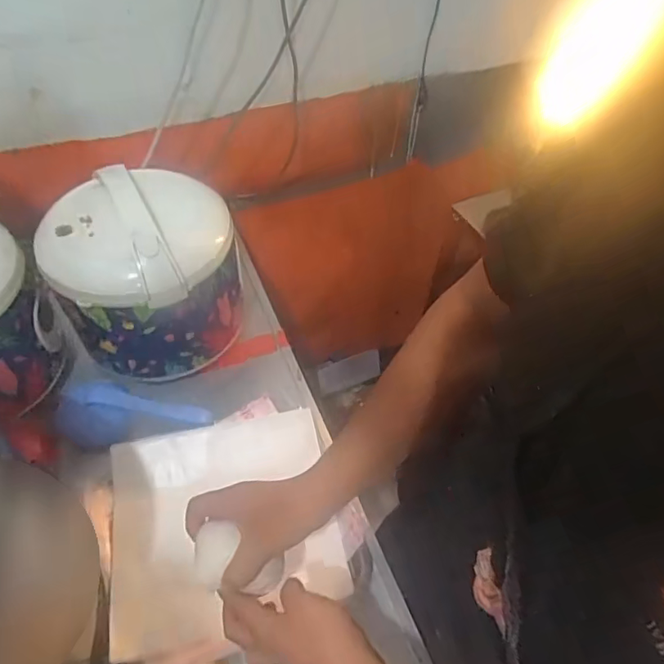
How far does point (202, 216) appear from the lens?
712 mm

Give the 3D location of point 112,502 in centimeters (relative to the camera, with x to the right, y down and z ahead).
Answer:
(-26.8, 20.8, 62.3)

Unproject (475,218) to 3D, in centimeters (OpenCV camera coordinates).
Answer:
(28.8, -22.8, 102.5)

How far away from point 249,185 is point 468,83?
0.540 meters

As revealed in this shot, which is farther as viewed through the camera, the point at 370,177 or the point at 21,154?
the point at 370,177

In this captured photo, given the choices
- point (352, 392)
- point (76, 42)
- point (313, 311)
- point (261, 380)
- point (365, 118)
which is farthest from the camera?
point (313, 311)

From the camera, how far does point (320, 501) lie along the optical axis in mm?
453

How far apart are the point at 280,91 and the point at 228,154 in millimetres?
145

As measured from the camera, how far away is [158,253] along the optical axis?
1.973ft

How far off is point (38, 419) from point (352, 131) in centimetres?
78.8

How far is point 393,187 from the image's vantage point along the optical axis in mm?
1300

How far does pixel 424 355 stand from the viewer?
45.4cm

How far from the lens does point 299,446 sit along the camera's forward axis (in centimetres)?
68.6

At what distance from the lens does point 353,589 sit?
0.578m

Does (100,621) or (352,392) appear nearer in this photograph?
(100,621)

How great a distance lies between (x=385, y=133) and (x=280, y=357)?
1.970 feet

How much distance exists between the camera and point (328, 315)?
1.516 m

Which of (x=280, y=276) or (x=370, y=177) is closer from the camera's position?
(x=370, y=177)

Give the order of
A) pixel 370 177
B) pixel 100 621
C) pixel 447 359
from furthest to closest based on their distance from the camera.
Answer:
1. pixel 370 177
2. pixel 100 621
3. pixel 447 359

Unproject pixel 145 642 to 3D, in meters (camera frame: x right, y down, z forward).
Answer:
(-0.198, 0.331, 0.544)

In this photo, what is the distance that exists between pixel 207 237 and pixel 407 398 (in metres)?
0.405

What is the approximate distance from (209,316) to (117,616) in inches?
14.56

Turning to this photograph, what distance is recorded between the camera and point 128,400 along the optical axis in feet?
2.286
